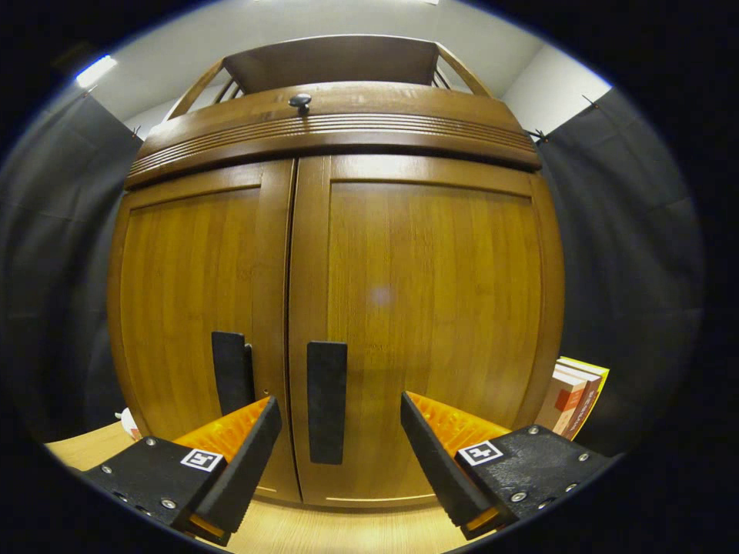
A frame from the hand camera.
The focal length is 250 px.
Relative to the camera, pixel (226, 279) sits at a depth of 21.0 cm.
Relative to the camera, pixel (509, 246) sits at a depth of 22.1 cm.
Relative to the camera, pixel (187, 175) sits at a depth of 21.2 cm.
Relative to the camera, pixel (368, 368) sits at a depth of 21.4 cm.
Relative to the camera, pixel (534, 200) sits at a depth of 22.2 cm.
